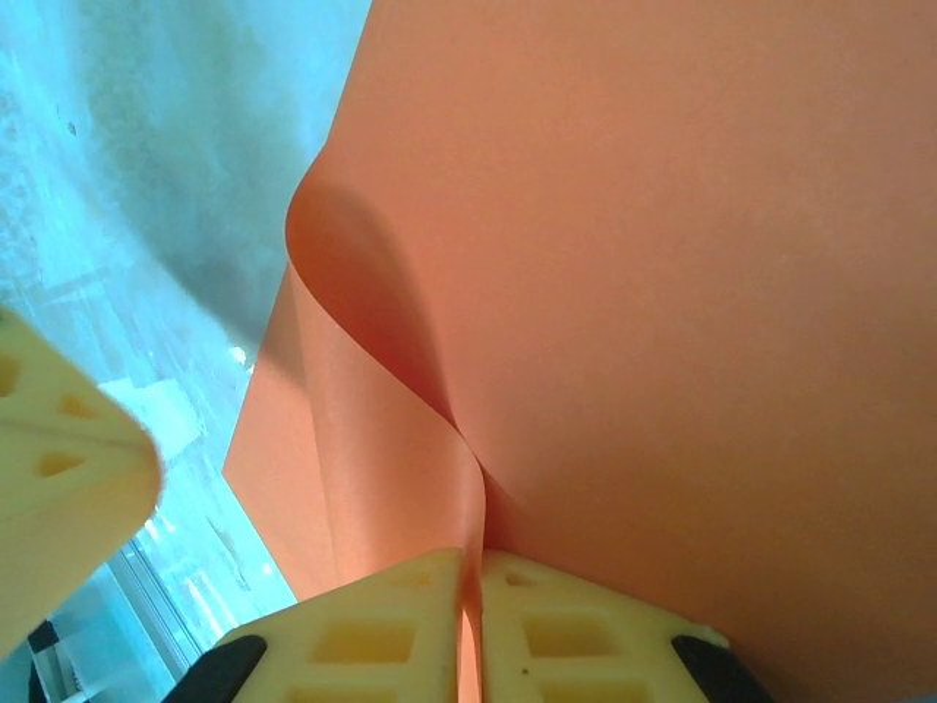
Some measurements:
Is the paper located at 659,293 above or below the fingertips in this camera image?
The paper located at 659,293 appears above the fingertips in the camera image.
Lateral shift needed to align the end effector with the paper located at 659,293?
Close to 1.9 centimetres to the right.
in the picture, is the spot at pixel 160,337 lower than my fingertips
No.
